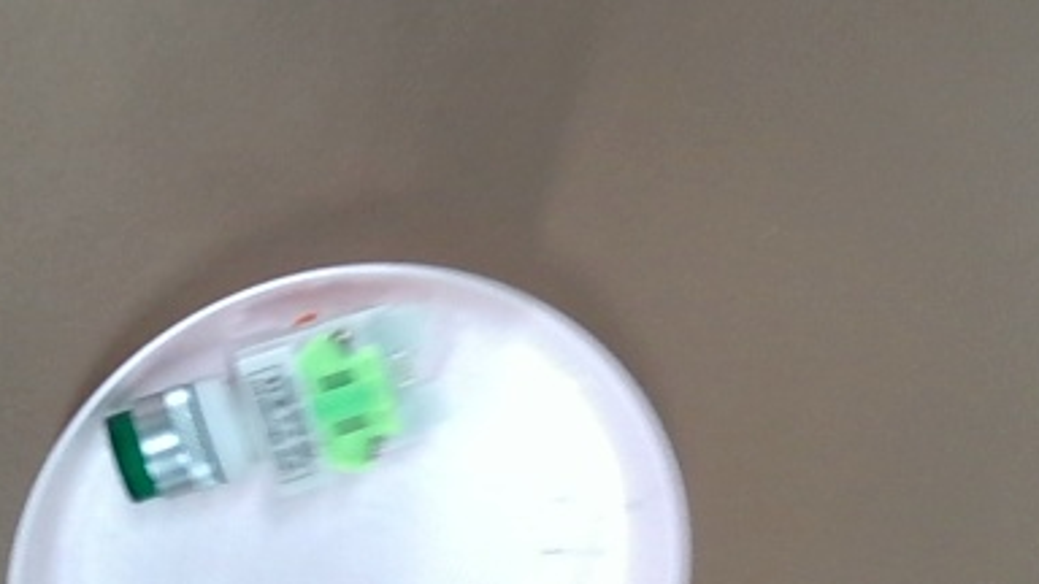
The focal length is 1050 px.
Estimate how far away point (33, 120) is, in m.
0.253
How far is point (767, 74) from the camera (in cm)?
30.3
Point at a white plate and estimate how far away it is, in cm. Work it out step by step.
Pixel: (534, 515)
Opposite edges: (9, 579), (687, 505)
Span in pixels = sqrt((687 - 9)^2 + (579 - 505)^2) = 682 px
Real span ≈ 18.6 cm
Depth = focal length * real span / span in pixels = 1050 * 18.6 / 682 = 28.6 cm
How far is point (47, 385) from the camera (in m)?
0.268
